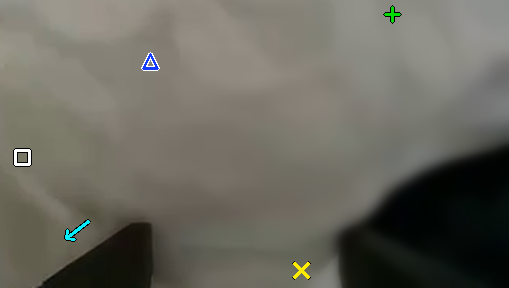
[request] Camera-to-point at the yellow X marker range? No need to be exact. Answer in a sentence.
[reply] The estimated depth of the point at the yellow X marker from the camera is 12 centimeters.
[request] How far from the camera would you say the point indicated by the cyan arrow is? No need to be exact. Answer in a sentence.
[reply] From the viewpoint of this photo, the point indicated by the cyan arrow is 11 centimeters away.
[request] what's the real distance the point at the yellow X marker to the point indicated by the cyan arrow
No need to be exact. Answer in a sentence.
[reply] The segment joining the point at the yellow X marker and the point indicated by the cyan arrow has a length of 5 centimeters.
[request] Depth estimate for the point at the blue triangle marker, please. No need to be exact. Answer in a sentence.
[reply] Along the camera's viewing axis, the point at the blue triangle marker is 10 centimeters out.
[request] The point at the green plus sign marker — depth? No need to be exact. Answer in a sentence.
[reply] The point at the green plus sign marker lies at roughly 11 centimeters from the camera.
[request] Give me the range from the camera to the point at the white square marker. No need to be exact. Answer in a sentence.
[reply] The camera sees the point at the white square marker at a depth of 10 centimeters.
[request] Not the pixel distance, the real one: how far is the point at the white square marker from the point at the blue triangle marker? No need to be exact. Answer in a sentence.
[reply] The 3D distance between the point at the white square marker and the point at the blue triangle marker comes to 3 centimeters.
